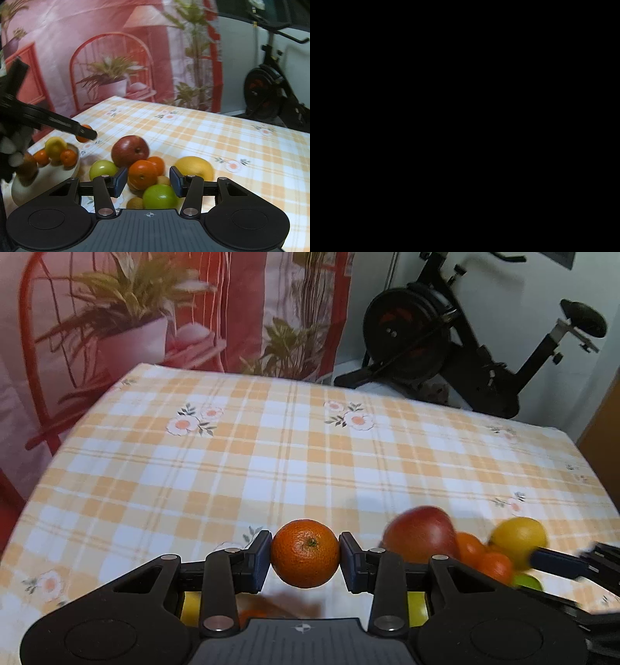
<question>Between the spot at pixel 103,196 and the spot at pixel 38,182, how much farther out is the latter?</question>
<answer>16.7 cm</answer>
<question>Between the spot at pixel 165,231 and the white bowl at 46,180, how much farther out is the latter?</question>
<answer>19.6 cm</answer>
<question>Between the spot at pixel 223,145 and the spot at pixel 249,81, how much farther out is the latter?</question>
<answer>75.0 cm</answer>
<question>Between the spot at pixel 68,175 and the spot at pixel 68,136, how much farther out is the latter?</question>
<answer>14.1 cm</answer>
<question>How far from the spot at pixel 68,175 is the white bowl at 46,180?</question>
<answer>6.1 cm</answer>
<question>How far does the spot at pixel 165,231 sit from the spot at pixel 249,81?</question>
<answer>143.0 cm</answer>
